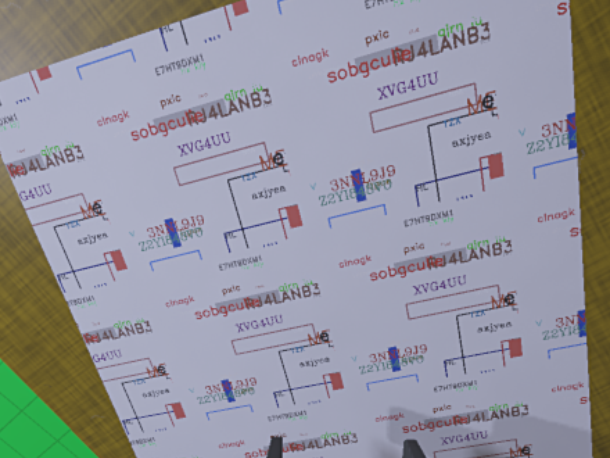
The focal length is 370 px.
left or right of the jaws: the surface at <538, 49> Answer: Right!
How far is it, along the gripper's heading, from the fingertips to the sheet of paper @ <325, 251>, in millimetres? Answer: About 39 mm along the axis.
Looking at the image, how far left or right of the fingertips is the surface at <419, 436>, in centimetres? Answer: For the surface at <419, 436>: 4.0 cm to the right.
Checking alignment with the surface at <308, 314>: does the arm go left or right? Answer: Left, judging by the image.
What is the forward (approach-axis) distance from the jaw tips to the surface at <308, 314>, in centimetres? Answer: Around 4.0 cm to go.
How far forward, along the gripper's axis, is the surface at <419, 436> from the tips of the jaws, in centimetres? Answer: About 4.0 cm.
